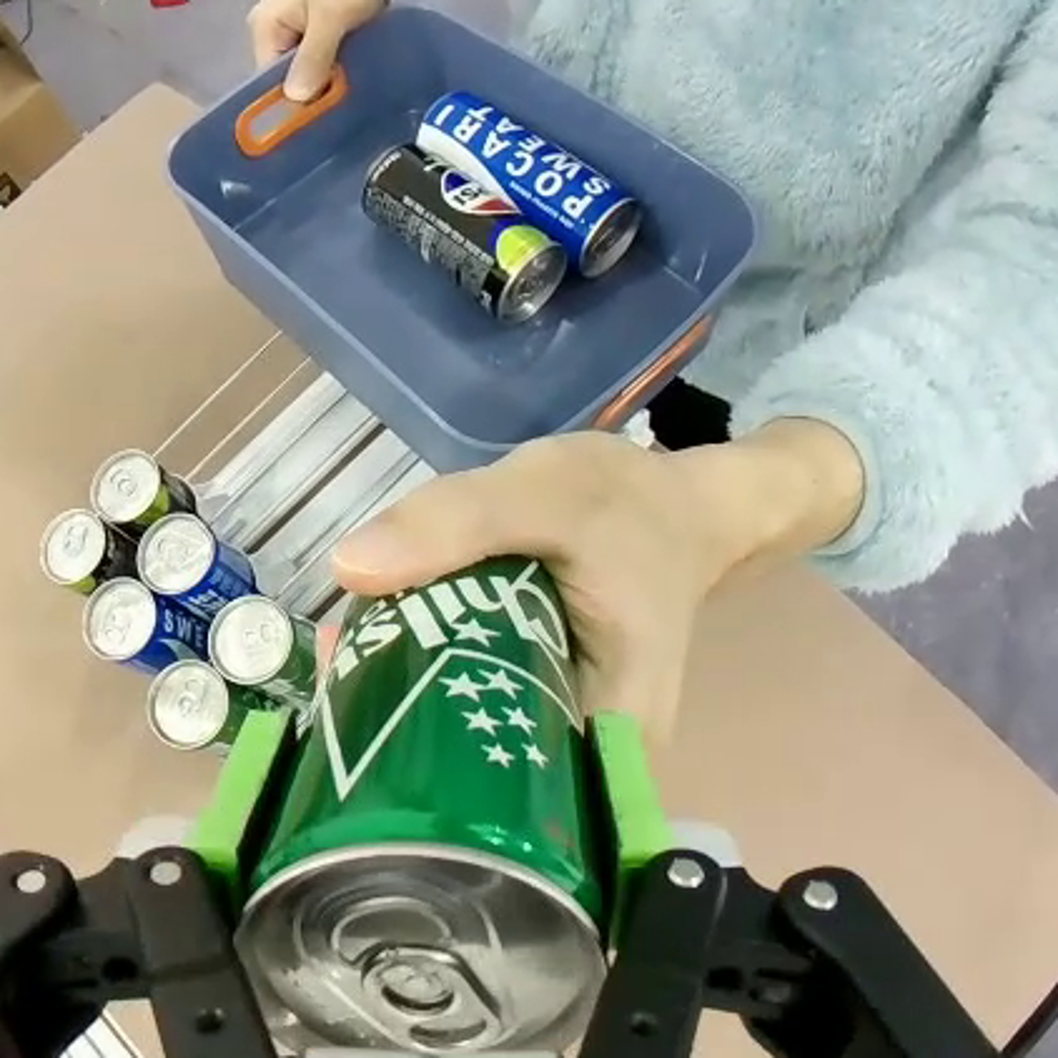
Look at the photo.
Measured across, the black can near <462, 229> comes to 5.0 centimeters.
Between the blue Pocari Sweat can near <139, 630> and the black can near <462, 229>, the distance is 29.9 centimeters.
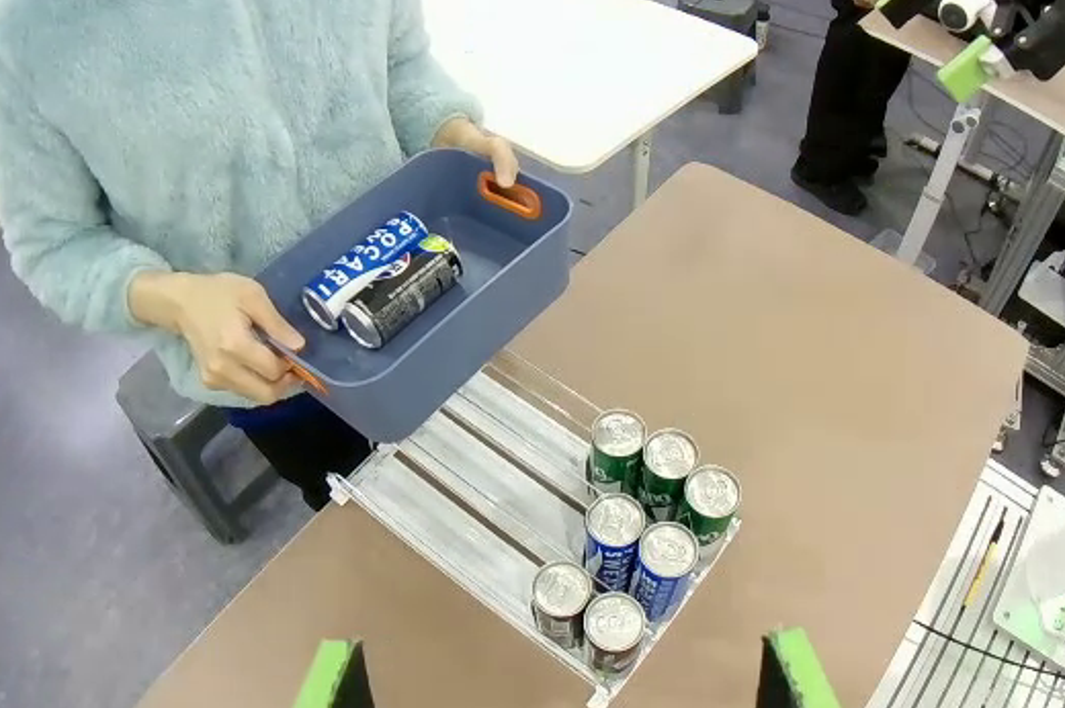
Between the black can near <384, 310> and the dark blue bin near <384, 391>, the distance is 11.0 centimeters.
